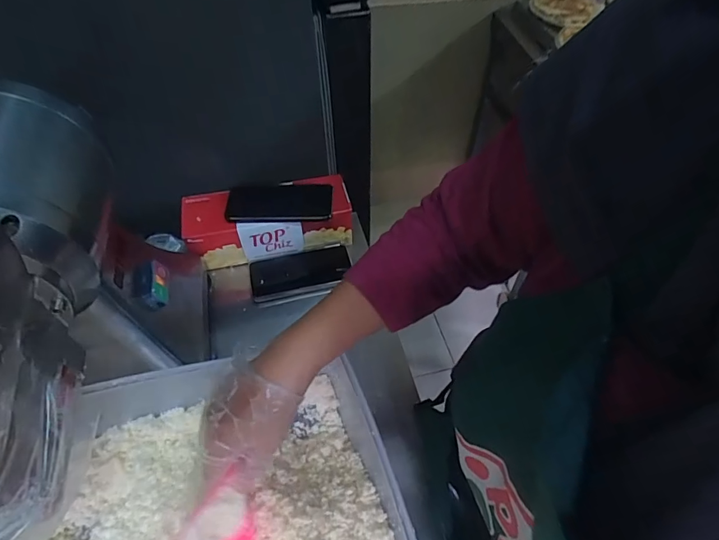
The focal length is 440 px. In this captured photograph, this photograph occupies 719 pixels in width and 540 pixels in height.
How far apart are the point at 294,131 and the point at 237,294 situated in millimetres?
305

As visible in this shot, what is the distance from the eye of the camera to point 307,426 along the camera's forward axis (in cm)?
52.4

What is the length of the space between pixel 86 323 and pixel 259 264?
29.9 centimetres

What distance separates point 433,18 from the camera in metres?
1.260

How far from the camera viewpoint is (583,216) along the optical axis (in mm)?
239

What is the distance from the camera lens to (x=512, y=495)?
280mm

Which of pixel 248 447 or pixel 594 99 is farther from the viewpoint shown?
pixel 248 447

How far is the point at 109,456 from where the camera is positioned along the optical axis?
45.6 centimetres

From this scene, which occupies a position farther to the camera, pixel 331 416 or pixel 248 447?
pixel 331 416

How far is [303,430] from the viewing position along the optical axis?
0.521 meters

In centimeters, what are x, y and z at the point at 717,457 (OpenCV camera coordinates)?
(12.9, 6.7, 15.7)

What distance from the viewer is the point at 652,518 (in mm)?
179

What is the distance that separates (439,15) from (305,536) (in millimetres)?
1337

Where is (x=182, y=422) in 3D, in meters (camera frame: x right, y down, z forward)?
(-0.197, 0.169, 0.485)

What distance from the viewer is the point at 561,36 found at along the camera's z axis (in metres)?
1.094

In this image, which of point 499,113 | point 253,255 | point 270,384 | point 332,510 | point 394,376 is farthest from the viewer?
point 499,113

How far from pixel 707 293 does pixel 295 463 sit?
42.3 centimetres

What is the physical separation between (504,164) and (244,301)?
58.9 cm

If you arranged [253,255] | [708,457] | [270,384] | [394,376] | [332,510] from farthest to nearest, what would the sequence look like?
[253,255], [394,376], [332,510], [270,384], [708,457]

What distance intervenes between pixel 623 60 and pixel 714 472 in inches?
7.32

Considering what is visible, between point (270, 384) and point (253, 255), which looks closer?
point (270, 384)

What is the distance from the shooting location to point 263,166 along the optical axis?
0.704m

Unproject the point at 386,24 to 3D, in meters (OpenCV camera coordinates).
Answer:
(0.073, -0.657, 1.168)
